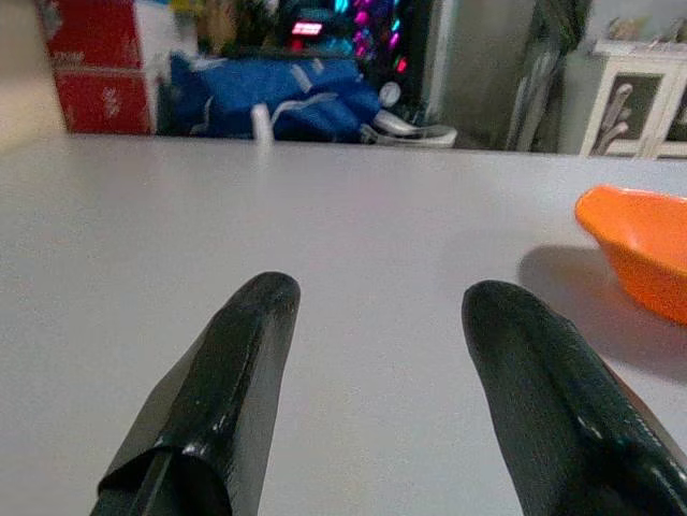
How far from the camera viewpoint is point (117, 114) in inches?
31.33

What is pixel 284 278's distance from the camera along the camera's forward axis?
97 mm

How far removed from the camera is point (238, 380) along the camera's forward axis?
64 millimetres

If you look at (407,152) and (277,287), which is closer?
(277,287)

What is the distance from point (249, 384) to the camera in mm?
65

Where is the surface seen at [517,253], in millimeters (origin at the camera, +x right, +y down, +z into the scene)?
(163, -4, 419)

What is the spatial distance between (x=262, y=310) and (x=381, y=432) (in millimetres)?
164

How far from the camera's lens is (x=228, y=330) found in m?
0.074

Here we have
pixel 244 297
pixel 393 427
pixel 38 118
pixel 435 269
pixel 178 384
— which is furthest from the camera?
pixel 38 118

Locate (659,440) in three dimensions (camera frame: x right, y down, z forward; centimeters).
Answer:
(4.2, 2.4, 5.8)

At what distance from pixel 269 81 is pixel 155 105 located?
0.738 feet

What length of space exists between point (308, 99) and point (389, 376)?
65.4cm

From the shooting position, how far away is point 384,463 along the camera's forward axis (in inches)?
8.06

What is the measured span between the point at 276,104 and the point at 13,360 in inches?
24.20

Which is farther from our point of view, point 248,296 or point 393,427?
point 393,427

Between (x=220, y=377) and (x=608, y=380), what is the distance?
0.058 m

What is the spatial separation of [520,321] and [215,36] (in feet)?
4.099

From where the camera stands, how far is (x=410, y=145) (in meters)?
0.855

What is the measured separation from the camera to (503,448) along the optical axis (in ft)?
0.279

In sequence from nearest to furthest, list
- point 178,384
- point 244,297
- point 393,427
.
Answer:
point 178,384
point 244,297
point 393,427

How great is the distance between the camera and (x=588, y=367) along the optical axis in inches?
2.62

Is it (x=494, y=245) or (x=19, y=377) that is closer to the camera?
(x=19, y=377)

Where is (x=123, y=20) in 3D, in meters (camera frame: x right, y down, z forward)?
(-0.378, -0.399, 0.735)
